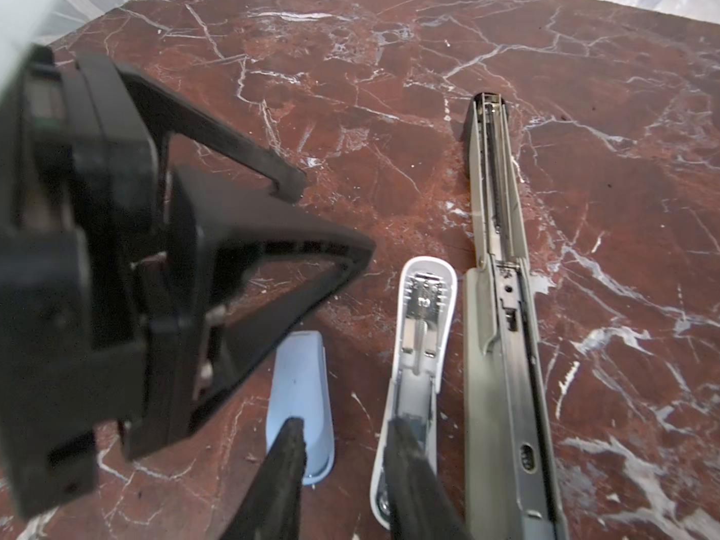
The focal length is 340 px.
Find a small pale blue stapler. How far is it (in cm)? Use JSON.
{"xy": [301, 384], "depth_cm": 14.9}
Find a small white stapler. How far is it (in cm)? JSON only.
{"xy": [419, 332], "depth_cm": 17.1}
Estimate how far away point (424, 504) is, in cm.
6.3
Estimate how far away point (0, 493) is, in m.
0.16
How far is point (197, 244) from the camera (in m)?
0.06
